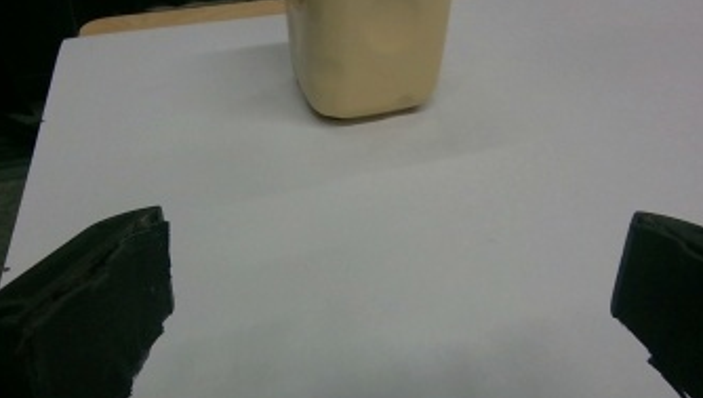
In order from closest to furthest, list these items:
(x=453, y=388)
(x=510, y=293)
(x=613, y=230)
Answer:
1. (x=453, y=388)
2. (x=510, y=293)
3. (x=613, y=230)

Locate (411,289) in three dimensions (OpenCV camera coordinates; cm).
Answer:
(2.5, 3.9, 19.4)

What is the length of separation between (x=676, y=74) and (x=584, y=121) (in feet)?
0.373

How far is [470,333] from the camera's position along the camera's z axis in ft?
0.585

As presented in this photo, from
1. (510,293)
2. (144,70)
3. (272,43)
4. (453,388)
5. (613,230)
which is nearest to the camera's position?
(453,388)

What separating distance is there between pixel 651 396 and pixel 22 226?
0.916 feet

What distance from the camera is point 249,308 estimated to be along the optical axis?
18.6cm

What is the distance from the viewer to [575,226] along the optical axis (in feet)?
0.729

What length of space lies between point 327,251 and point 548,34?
29.9 cm

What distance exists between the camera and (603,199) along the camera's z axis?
23.7 cm

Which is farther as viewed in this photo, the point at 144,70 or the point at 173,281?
the point at 144,70

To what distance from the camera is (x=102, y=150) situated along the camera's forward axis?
264 mm

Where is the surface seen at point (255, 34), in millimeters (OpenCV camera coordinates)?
(-79, -136, 381)

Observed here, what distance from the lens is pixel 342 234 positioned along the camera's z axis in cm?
21.6

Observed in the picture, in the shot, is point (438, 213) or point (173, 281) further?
point (438, 213)

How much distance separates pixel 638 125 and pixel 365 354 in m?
0.237

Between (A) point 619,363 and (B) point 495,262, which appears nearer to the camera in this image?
(A) point 619,363

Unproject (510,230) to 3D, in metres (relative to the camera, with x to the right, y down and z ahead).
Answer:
(0.076, 0.015, 0.219)

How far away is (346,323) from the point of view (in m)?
0.181

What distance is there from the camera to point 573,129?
0.284 meters

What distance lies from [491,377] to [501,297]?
1.46 inches

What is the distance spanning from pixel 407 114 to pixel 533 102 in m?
0.088

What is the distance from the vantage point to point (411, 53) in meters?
0.261
